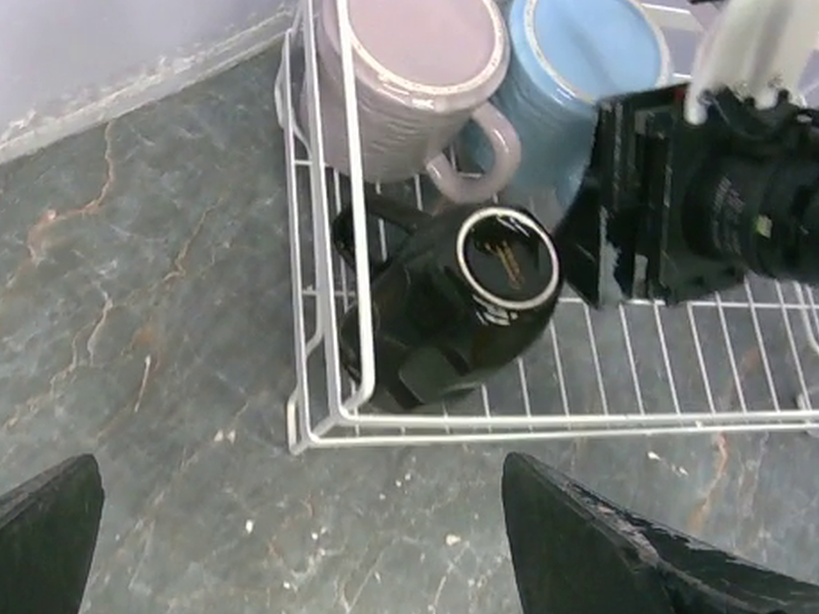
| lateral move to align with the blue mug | 0.16 m right |
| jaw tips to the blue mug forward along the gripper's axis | 0.30 m |
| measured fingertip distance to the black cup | 0.16 m |
